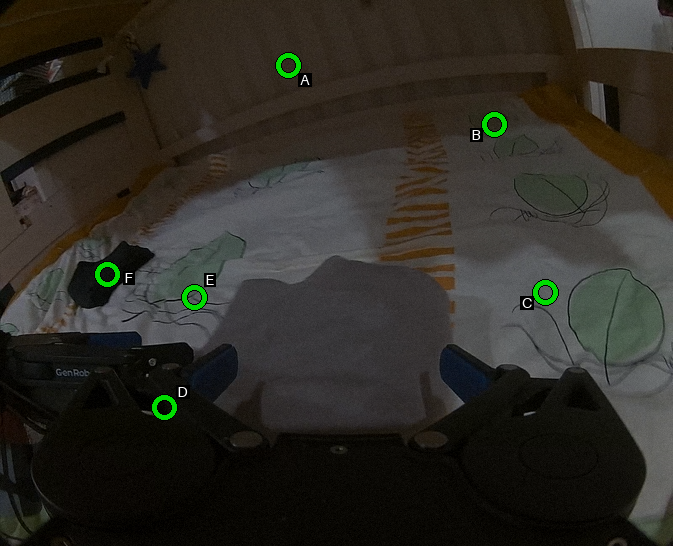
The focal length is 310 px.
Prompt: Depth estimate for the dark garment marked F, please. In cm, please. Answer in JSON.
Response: {"value_cm": 62.3}

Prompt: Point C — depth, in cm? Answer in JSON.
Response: {"value_cm": 25.8}

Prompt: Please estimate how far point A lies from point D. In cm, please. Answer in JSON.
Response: {"value_cm": 128.3}

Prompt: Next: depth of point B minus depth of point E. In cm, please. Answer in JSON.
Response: {"value_cm": 24.9}

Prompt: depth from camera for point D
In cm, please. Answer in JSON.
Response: {"value_cm": 6.9}

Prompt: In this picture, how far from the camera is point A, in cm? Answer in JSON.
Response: {"value_cm": 101.0}

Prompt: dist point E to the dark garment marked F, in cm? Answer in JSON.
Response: {"value_cm": 37.8}

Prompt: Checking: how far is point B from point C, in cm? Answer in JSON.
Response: {"value_cm": 67.3}

